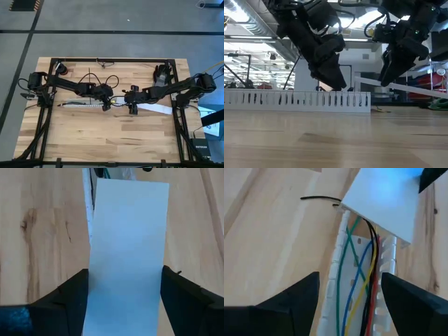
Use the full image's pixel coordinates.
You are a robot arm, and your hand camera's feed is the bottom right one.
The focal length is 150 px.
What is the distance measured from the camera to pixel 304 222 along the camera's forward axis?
202 mm

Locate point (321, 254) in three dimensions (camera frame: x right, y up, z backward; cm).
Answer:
(-1.8, -0.3, -19.0)

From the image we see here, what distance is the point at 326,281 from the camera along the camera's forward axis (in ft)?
0.578

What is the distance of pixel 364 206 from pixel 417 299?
0.237ft

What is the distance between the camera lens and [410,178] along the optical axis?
137mm

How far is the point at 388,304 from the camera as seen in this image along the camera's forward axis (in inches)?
3.74

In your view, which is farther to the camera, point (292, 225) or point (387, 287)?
point (292, 225)

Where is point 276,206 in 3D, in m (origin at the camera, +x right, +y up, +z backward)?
(-0.079, 0.062, -0.204)

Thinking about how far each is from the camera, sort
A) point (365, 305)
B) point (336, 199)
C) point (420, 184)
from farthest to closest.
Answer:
point (336, 199)
point (365, 305)
point (420, 184)

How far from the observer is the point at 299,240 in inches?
7.60

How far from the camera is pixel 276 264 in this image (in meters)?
0.179

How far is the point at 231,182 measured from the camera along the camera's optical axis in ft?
0.677

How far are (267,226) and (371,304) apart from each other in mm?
159

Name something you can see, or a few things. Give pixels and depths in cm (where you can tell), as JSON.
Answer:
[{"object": "thin black curved strip", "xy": [319, 197], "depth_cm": 21.5}, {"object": "cables", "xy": [356, 280]}]

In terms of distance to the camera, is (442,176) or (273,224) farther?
(442,176)

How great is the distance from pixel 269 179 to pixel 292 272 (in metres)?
0.140

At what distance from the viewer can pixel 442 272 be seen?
19.3cm

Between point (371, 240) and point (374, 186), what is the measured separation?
0.276 feet
